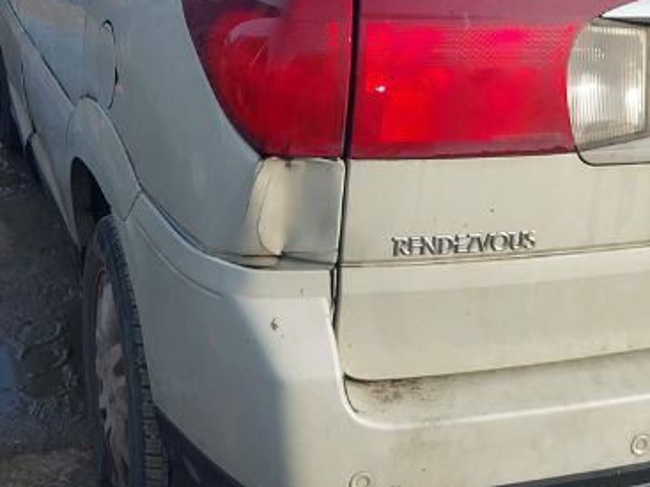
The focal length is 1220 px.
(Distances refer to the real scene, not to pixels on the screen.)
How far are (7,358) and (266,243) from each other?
81.2 inches

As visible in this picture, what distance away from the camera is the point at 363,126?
79.1 inches

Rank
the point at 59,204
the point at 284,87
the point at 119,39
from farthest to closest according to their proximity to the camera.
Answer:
the point at 59,204
the point at 119,39
the point at 284,87

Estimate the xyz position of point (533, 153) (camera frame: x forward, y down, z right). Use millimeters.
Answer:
(2068, -154, 358)

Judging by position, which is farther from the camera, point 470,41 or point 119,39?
point 119,39

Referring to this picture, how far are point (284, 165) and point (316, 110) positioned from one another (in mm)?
107

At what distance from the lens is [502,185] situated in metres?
2.07

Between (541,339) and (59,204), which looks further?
(59,204)

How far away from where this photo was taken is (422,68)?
201 centimetres

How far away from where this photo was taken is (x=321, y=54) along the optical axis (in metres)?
1.99

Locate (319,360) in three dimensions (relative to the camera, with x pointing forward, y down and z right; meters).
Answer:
(2.05, 0.19, -0.01)

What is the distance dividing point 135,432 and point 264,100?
0.93 meters

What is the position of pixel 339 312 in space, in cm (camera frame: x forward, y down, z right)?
(208, 11, 3)

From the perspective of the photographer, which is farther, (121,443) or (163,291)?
(121,443)

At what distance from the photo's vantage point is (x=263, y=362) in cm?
206

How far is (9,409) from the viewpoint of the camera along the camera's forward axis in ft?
11.9

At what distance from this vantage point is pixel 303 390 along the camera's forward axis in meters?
2.04

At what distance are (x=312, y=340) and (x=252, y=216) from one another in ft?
0.75

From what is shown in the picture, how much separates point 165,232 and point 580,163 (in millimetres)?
780

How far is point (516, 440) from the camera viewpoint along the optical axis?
211cm

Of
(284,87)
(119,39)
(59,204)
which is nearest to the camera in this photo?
(284,87)

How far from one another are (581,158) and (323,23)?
51 cm

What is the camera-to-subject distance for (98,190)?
9.96 feet
